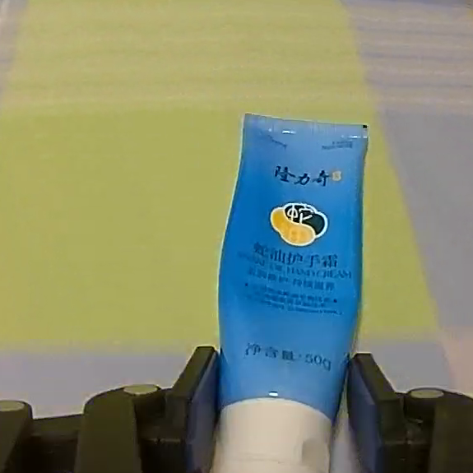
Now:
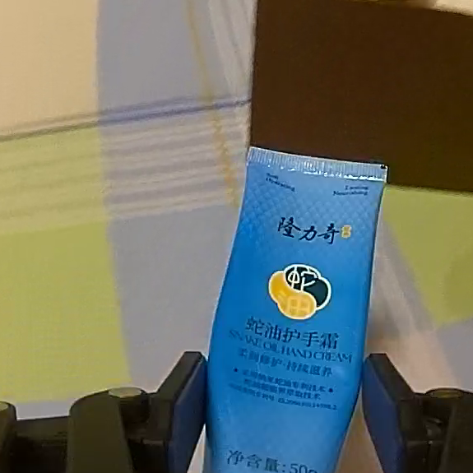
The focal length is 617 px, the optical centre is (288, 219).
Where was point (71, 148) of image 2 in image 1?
[305, 13]
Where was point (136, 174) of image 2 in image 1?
[397, 58]
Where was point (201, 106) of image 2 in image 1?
out of view
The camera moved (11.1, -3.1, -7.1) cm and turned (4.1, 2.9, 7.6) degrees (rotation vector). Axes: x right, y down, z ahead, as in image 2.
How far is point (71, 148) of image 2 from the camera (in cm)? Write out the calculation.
Match in image 1: (305, 13)
Lens distortion: too large to triangulate
Estimated depth ~ 34.4 cm
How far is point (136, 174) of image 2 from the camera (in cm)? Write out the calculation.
Match in image 1: (397, 58)
Lens distortion: too large to triangulate
Estimated depth ~ 33.6 cm
